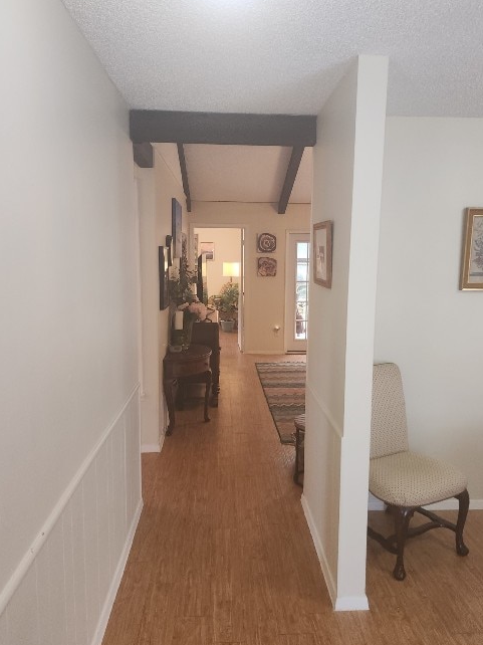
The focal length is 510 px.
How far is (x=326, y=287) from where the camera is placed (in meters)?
2.58

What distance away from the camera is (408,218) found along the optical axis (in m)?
2.97

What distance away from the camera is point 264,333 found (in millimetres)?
7887

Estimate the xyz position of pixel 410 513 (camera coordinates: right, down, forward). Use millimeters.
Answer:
(840, 952, 2498)

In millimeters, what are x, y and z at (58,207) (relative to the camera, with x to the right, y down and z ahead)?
(-562, -354, 1587)

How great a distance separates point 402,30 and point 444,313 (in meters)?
1.73

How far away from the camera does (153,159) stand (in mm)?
3697

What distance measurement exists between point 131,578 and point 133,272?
1602 millimetres

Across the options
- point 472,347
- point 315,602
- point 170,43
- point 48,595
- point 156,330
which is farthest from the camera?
point 156,330

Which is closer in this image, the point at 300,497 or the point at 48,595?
the point at 48,595

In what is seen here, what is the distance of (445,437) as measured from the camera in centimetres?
315

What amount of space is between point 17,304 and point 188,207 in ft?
20.0

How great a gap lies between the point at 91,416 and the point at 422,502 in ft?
5.41

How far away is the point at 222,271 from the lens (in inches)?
412

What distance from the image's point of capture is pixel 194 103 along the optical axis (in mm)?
2732

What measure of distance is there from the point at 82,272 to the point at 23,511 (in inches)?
33.8

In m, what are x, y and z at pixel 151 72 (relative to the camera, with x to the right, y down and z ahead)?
(-0.40, -1.11, 2.29)

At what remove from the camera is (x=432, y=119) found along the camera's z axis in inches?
114

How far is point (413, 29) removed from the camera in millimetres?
1787

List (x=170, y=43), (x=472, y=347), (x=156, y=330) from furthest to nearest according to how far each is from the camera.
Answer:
(x=156, y=330), (x=472, y=347), (x=170, y=43)

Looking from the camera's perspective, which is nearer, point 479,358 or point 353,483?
point 353,483

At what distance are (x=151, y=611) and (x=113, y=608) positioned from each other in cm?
17

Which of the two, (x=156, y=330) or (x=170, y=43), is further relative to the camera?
(x=156, y=330)
